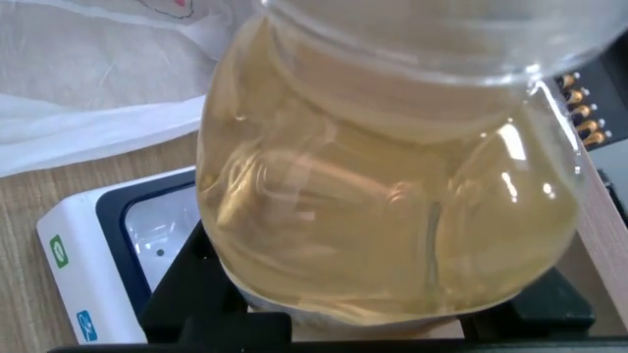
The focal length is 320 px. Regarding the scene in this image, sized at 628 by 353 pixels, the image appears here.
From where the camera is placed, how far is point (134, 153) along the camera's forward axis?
25.4cm

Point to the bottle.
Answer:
(393, 196)

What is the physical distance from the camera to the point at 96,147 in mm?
228
